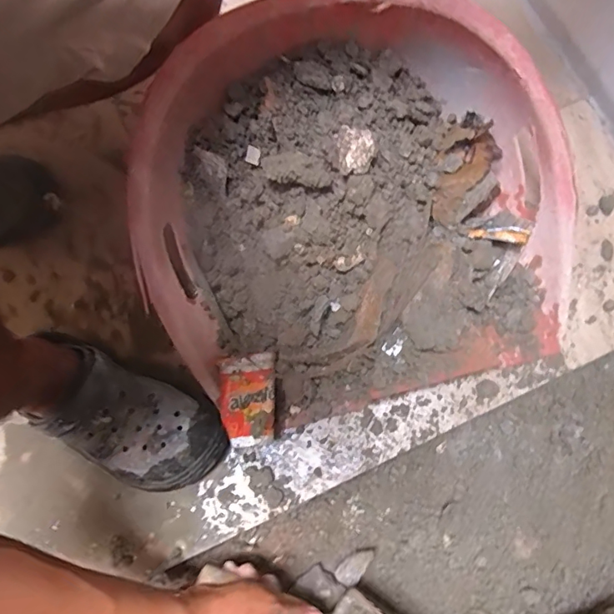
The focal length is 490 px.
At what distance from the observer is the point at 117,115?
26.13 inches

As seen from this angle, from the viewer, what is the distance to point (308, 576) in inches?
21.02

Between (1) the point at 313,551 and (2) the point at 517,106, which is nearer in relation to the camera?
(2) the point at 517,106

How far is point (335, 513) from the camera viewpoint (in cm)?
56.4

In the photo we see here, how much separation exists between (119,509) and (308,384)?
244 millimetres

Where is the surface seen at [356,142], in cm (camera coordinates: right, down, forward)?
(4.9, -15.6, 47.3)

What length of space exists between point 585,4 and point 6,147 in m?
0.716

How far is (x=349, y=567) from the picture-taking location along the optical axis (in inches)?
21.10

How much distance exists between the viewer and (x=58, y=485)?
56.4 centimetres

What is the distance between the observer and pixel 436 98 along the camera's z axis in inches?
22.07

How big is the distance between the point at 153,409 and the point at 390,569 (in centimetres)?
31.9

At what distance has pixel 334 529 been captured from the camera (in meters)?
0.560

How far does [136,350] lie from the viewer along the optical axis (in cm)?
59.9

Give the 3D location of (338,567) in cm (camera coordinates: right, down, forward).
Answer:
(3.6, 29.1, 54.0)

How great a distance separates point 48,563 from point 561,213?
55.4 cm

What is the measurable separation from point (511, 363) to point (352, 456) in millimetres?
205

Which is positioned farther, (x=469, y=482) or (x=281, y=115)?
(x=469, y=482)

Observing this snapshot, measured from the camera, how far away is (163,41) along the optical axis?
474mm

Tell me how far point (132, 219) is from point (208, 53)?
17.0 centimetres

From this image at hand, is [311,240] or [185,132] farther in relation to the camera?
[185,132]

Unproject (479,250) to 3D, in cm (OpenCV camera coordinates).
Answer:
(18.6, -6.0, 51.7)
